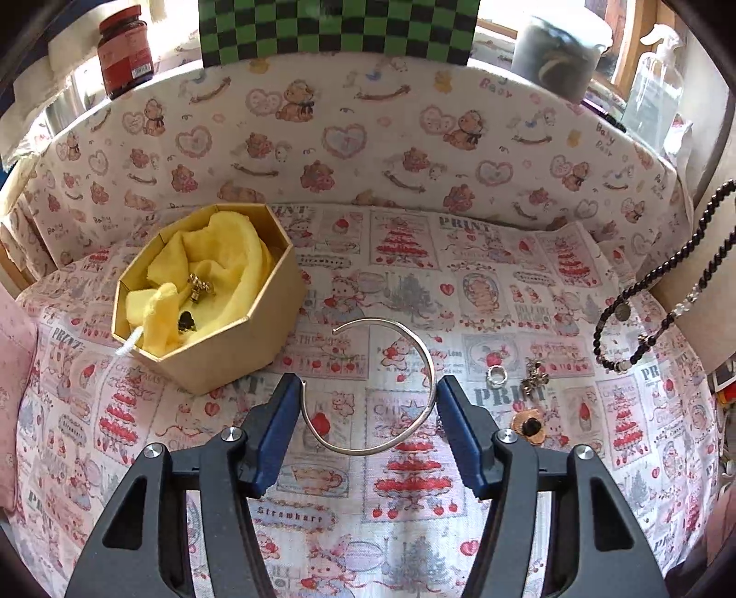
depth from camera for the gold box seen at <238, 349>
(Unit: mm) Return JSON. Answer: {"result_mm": 124}
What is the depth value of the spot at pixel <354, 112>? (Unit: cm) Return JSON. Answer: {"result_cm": 18}
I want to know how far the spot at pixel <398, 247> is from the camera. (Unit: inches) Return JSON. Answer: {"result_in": 9}
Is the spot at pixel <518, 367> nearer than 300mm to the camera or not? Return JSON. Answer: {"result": true}
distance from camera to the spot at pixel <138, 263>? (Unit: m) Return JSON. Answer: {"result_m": 0.15}
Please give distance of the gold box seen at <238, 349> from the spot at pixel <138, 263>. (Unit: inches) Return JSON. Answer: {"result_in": 4}
